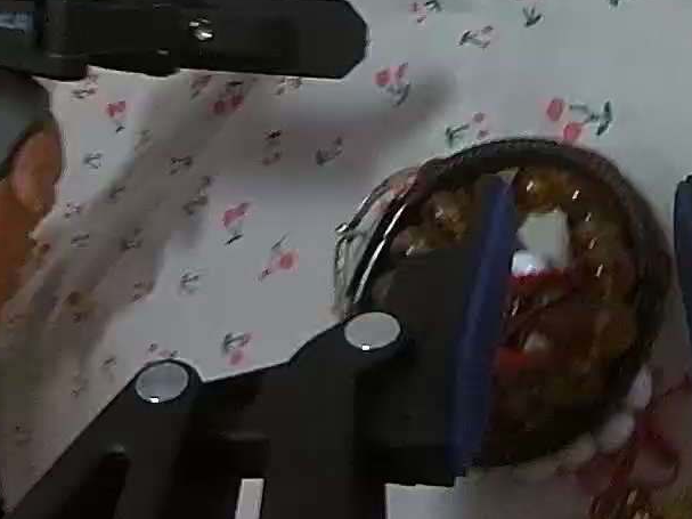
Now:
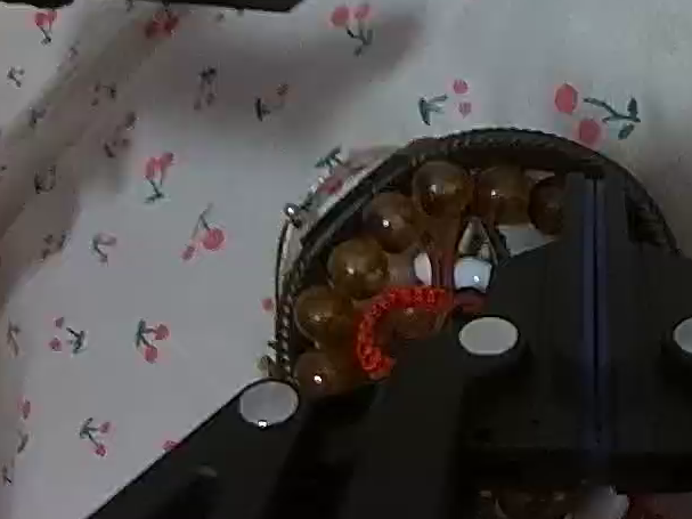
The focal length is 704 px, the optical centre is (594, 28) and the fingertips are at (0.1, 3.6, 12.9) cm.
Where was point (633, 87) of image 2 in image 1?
[606, 93]
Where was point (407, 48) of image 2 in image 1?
[438, 96]
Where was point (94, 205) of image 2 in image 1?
[177, 254]
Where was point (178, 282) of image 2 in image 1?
[257, 299]
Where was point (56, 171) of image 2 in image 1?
[140, 232]
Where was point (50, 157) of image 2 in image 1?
[133, 222]
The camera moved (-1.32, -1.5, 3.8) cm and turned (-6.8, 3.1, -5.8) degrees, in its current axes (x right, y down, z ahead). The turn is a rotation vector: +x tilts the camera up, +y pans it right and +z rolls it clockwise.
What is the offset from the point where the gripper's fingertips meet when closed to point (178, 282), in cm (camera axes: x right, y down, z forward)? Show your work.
In image 1: (257, 299)
Lens distortion: large, but it mostly cancels out here
Corrected for the turn = (257, 299) rotated by (6.8, -3.1, 5.8) degrees = (200, 177)
Disparity in y = 177 - 282 = -105 px
Pixels from centre = 177 - 28 = 149 px
Depth = (focal length · move down - pixels from centre · move ahead) / disparity = (704 · (-1.5) - 149 · 3.8) / (-105) = (-1056 - 566.2) / (-105) = -1622.2 / (-105) = 15.4 cm
Right of the camera ≈ -11.0 cm
Down from the camera ≈ 6.8 cm
From the fingertips = (right, down, depth) - fingertips = (-11.0, 6.8, 15.4) - (0.1, 3.6, 12.9) = (-11.1, 3.2, 2.5) cm
Between the fingers? no
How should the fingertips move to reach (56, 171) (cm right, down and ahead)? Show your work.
In image 1: (140, 232)
Lens distortion: large, but it mostly cancels out here
Corrected for the turn = (140, 232) rotated by (6.8, -3.1, 5.8) degrees = (81, 101)
Disparity in y = 101 - 171 = -70 px
Pixels from centre = 101 - 28 = 73 px
Depth = (focal length · move down - pixels from centre · move ahead) / disparity = (704 · (-1.5) - 73 · 3.8) / (-70) = (-1056 - 277.4) / (-70) = -1333.4 / (-70) = 19.0 cm
Right of the camera ≈ -18.9 cm
Down from the camera ≈ 5.1 cm
From the fingertips = (right, down, depth) - fingertips = (-18.9, 5.1, 19.0) - (0.1, 3.6, 12.9) = (-19.0, 1.5, 6.1) cm
Between the fingers? no
